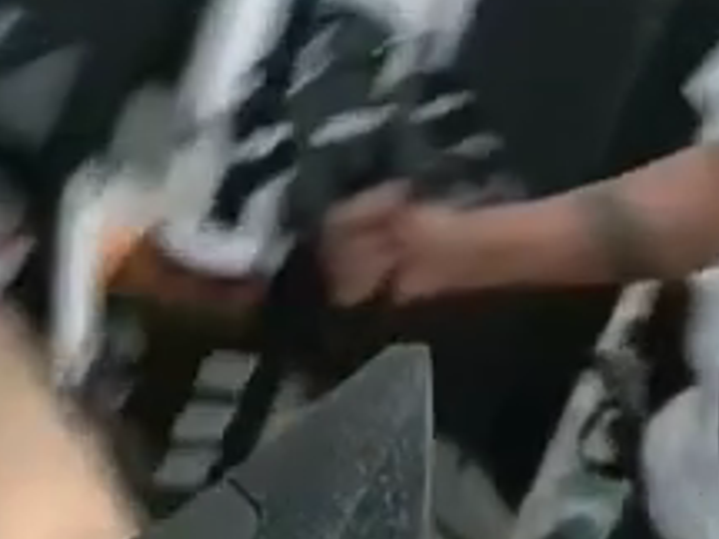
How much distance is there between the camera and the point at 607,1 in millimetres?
3028

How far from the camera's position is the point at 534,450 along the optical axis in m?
2.751

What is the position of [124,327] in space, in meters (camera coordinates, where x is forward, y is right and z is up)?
(0.884, -0.183, -0.045)

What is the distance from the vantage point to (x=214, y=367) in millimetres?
928

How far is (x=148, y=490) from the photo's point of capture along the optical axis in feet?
2.100

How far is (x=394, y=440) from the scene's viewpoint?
8.3 cm

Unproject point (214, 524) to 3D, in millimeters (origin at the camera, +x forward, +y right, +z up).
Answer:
(71, -9, -16)

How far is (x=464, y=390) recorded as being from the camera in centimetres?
291.8

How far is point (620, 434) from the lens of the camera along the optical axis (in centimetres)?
177.1

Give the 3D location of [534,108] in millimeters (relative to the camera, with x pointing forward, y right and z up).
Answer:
(3163, 526, 483)

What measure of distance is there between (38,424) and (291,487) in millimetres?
617

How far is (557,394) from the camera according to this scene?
271.6 cm

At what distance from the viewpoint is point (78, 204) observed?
800mm
